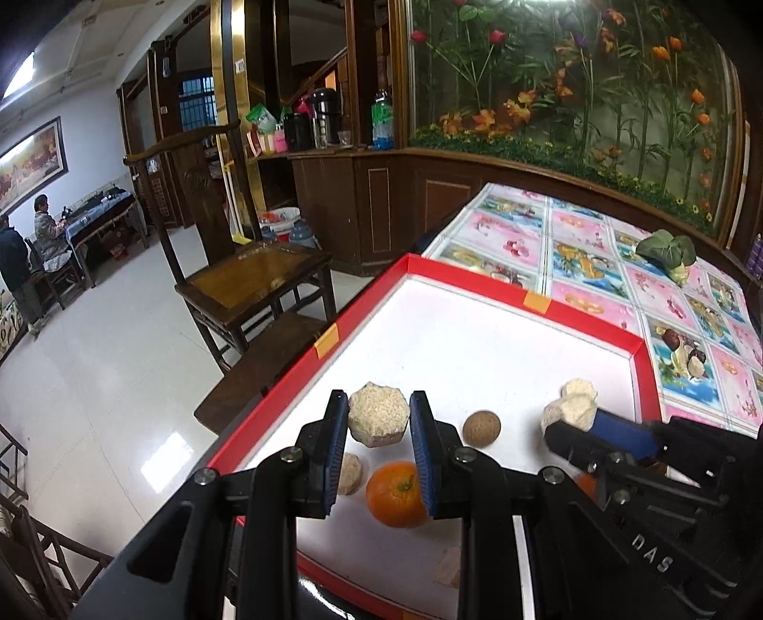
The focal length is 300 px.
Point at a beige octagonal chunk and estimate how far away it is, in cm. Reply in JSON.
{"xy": [379, 415], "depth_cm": 11.7}
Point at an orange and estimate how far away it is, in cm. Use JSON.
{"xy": [396, 494], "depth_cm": 10.9}
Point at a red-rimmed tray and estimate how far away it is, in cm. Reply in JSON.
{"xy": [477, 280], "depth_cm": 24.6}
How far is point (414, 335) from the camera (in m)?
0.222
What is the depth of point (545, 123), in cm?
86.5
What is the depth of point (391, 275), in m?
0.250
